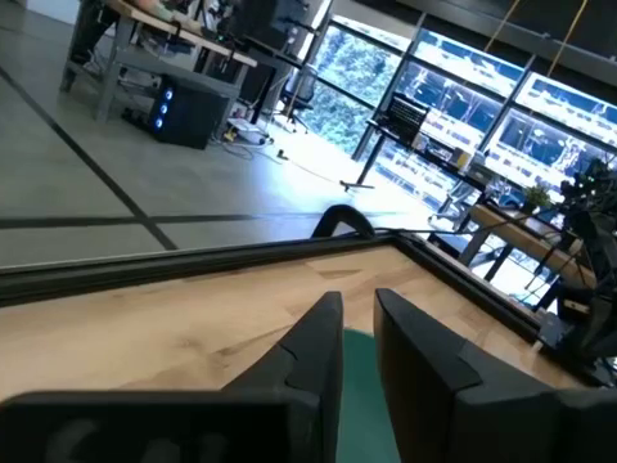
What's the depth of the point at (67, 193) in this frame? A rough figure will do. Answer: 6 feet
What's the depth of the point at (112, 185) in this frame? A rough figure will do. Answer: 7 feet
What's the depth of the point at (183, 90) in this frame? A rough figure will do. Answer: 10 feet
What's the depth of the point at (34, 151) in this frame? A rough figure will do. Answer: 7 feet
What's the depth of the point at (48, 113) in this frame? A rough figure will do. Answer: 9 feet
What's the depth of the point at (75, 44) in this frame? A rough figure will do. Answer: 10 feet
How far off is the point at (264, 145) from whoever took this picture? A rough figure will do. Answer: 14 feet
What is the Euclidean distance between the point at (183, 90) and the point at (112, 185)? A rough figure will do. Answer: 4 feet
